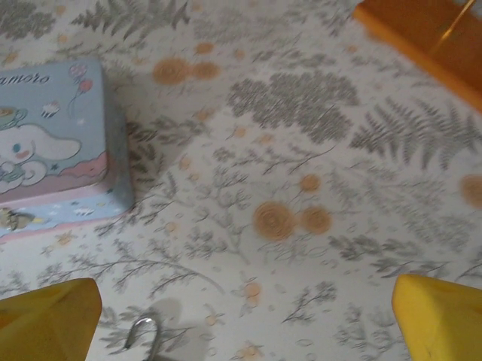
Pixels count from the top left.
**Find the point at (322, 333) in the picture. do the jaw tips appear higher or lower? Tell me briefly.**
The jaw tips are higher in the picture.

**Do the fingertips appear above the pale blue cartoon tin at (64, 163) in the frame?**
No.

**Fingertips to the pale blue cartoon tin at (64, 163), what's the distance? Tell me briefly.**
About 18.9 centimetres straight-line.

